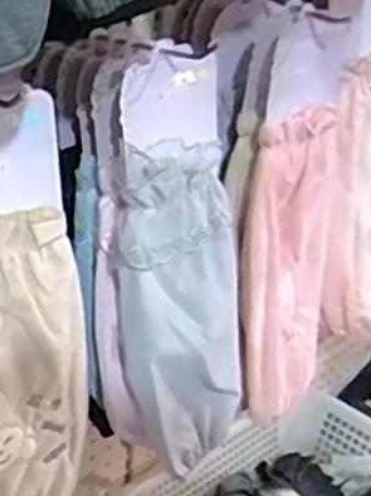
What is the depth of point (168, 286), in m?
0.605
